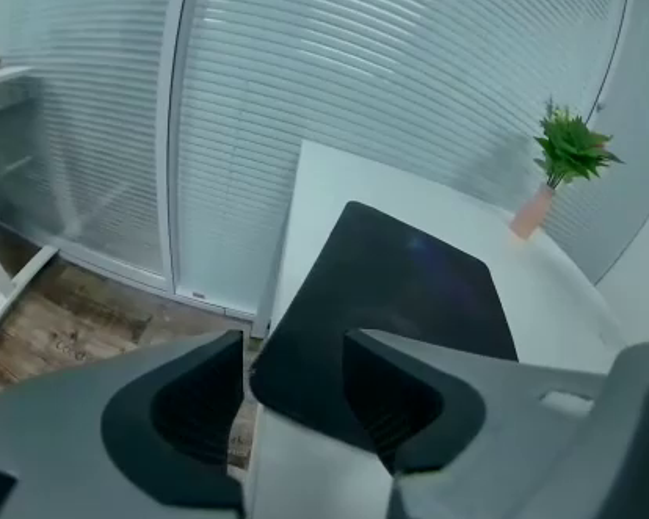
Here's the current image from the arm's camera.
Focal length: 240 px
In this picture, how far from the camera is pixel (331, 119)?
1: 22.7 centimeters
2: 46.1 centimeters
3: 11.1 centimeters
Answer: 2
Find the real distance, not the image one, between pixel (438, 58) and pixel (177, 214).
1: 80.6 centimeters
2: 136.0 centimeters
Answer: 1
How far apart are pixel (331, 119) and pixel (387, 272) in real space, point to point?
1: 38.8 centimeters
2: 55.7 centimeters
3: 79.9 centimeters
Answer: 1
Pixel (477, 265) closer than 14 centimeters to the lens?
1: No
2: Yes
Answer: 1
what is distance between pixel (408, 39) and pixel (507, 319)
1: 31.9 centimeters
2: 52.0 centimeters
Answer: 2
